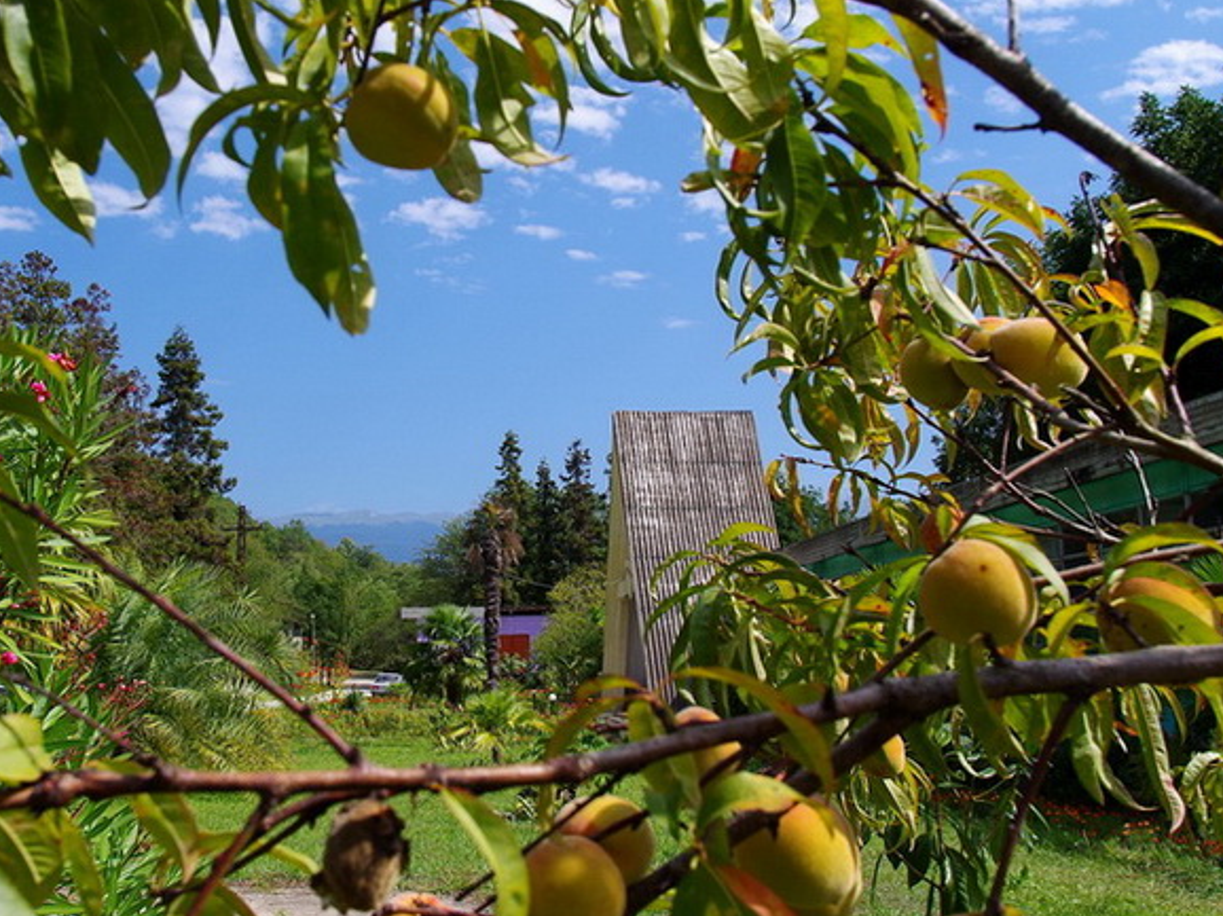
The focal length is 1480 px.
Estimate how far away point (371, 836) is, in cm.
57.2
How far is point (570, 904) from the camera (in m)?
0.58
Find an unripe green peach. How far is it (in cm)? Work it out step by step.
Position in the image: (790, 847)
Opposite edges: (722, 779), (851, 908)
Apparent span = √((851 − 722)² + (908 − 779)²) = 182 px
Actual span ≈ 7.4 cm
Distance from the camera = focal length × actual span ÷ apparent span = 1480 × 7.4 ÷ 182 = 60.2 cm
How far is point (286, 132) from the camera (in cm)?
60.4
